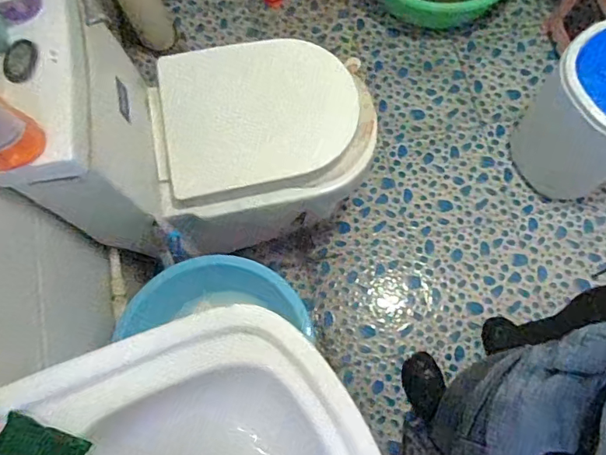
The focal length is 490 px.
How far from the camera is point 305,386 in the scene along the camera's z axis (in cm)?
51.4

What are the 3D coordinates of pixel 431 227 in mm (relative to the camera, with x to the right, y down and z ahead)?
(385, 1, 1467)

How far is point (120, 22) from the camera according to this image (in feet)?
5.299

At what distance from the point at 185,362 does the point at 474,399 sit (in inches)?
40.28

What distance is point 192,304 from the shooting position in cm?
111.0

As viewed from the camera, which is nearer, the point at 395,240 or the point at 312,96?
the point at 312,96

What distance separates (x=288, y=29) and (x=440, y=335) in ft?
3.698

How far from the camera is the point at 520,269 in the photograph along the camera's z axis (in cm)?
141.0

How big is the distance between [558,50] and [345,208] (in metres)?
0.924

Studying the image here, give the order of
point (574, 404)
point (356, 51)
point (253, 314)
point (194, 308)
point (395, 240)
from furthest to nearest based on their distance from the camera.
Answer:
point (356, 51) → point (395, 240) → point (194, 308) → point (253, 314) → point (574, 404)

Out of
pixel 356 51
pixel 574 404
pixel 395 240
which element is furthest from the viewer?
pixel 356 51

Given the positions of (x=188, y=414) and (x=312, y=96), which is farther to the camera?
(x=312, y=96)

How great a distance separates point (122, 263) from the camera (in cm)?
112.1

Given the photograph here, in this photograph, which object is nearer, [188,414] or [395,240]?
[188,414]

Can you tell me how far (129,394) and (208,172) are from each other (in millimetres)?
607

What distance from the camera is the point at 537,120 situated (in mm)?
1552

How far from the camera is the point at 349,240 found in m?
1.470

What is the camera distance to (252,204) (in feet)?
3.570

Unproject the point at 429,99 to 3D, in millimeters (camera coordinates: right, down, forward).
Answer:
(410, -416, 1601)

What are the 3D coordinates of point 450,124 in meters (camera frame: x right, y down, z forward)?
(0.467, -0.325, 1.561)

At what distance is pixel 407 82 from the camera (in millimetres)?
1627

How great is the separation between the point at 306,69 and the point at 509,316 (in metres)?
0.869

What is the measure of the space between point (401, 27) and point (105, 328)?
4.427 ft
